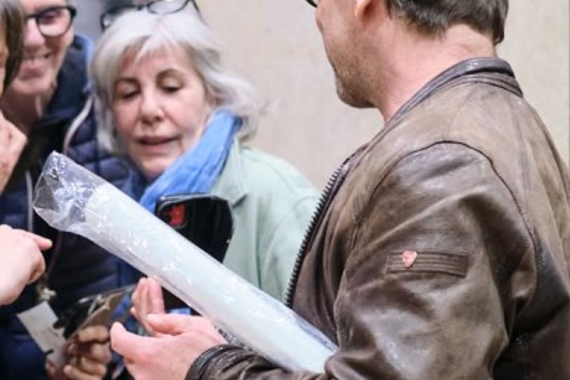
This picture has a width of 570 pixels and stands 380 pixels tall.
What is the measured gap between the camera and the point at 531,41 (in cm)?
352

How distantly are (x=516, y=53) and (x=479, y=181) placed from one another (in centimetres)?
179

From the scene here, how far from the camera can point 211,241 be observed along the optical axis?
2887mm

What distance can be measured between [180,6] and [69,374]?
835mm

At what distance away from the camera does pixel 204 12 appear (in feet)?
13.5

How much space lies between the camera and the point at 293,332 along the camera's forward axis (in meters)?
1.88

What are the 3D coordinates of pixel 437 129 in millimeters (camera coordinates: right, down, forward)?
(178, -71, 1806)

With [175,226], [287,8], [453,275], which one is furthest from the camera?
[287,8]

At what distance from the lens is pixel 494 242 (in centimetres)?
177

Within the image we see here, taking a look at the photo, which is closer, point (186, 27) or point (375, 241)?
point (375, 241)

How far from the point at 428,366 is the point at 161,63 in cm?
167

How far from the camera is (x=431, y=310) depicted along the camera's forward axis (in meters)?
1.70

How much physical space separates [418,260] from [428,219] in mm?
49

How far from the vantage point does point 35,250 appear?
2.54 meters

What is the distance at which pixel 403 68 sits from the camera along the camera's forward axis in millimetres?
1945

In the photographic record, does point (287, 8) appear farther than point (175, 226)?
Yes

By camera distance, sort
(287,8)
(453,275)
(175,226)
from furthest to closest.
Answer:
1. (287,8)
2. (175,226)
3. (453,275)

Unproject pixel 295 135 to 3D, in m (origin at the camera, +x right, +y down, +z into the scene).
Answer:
(0.03, -0.14, 3.93)

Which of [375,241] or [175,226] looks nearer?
[375,241]

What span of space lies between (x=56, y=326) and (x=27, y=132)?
504mm

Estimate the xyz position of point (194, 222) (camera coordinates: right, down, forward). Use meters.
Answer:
(-0.17, 0.06, 2.85)

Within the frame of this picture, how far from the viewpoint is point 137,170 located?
131 inches

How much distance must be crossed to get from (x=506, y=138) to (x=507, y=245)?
0.14 metres
